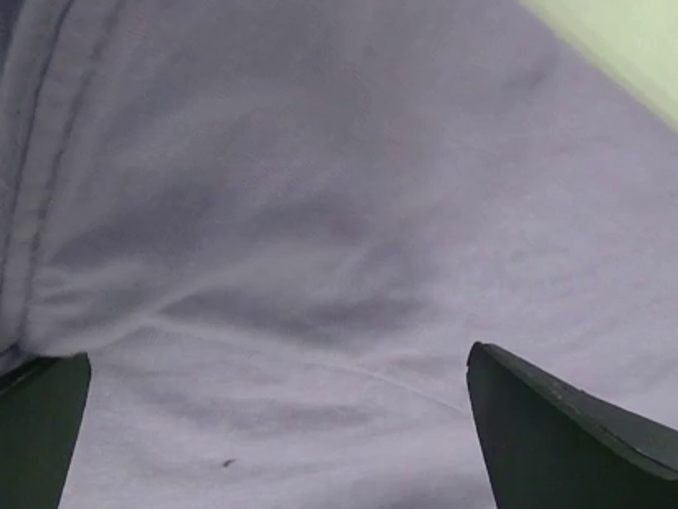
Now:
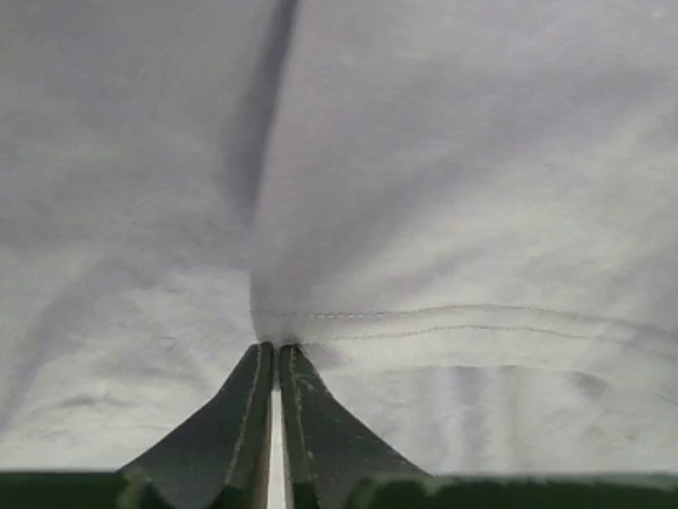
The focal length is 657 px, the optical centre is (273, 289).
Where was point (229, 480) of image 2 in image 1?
on the gripper
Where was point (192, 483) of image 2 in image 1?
on the gripper
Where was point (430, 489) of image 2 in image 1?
on the gripper
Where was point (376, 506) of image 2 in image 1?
on the gripper
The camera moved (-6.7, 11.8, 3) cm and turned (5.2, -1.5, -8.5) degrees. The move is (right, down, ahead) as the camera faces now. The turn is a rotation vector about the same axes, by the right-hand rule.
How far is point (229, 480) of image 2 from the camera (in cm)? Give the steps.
Match in image 1: it moves with the camera, so can't triangulate
Depth by eye ≈ 7.5 cm
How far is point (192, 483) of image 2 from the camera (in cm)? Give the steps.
Match in image 1: it moves with the camera, so can't triangulate
Depth by eye ≈ 7.4 cm
